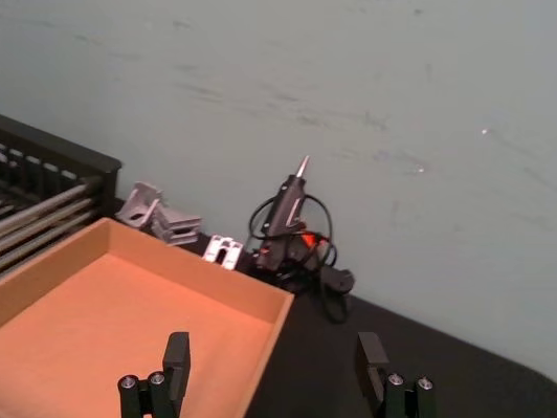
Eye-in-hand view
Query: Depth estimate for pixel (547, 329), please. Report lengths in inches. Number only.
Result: 16.5
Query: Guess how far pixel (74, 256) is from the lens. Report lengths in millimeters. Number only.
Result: 365
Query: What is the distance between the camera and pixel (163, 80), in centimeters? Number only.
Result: 45.7
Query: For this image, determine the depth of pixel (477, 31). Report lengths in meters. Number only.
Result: 0.355
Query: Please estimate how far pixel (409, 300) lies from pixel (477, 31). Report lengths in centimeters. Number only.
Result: 26.7
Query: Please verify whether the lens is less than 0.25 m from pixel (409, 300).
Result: no
